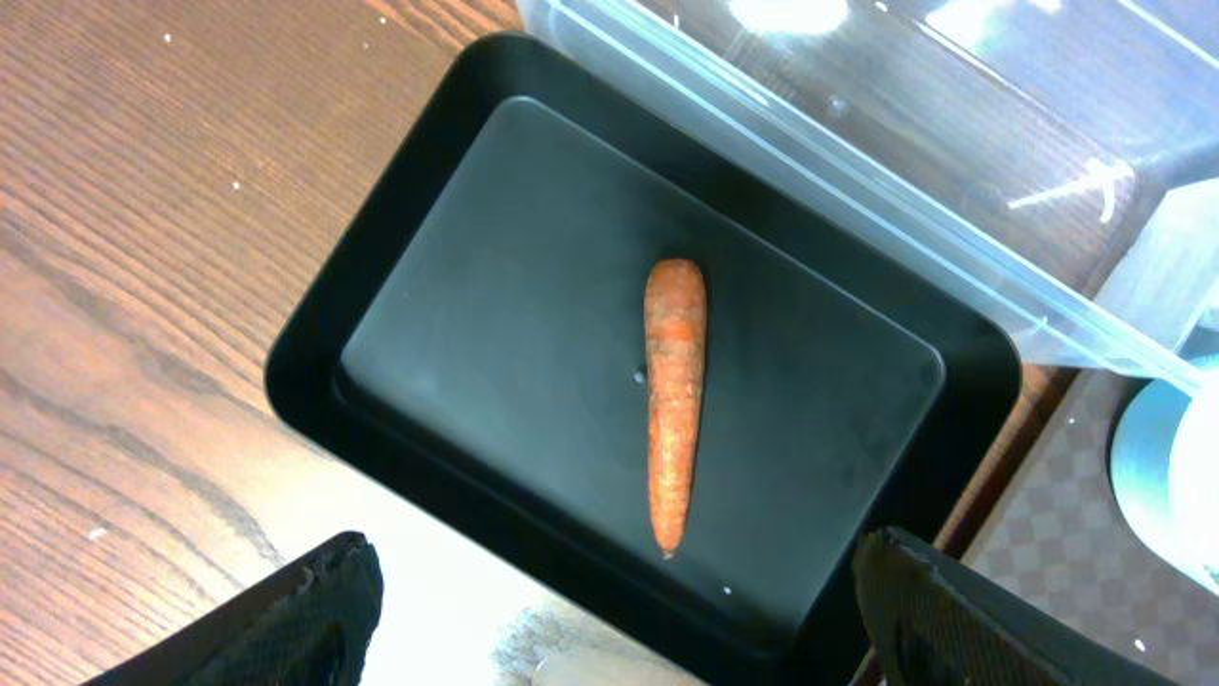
Prompt: Suppose the camera sits at the origin with axes x right, y down, z forward. Where, in meters, is the carrot?
Response: (0.026, -0.019, 0.262)

